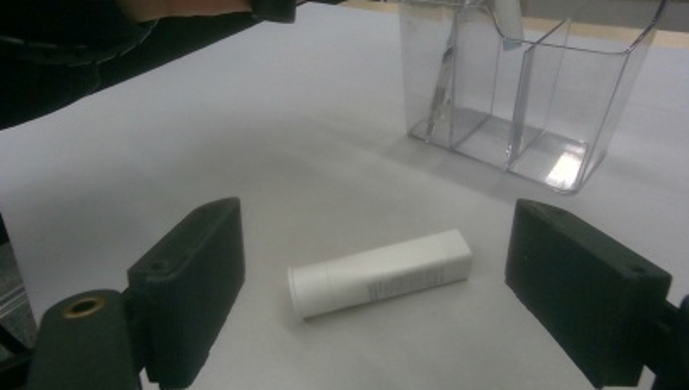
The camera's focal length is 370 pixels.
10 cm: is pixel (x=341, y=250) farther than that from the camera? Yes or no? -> Yes
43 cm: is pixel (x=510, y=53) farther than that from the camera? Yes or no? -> No
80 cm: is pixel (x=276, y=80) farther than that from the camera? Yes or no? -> No
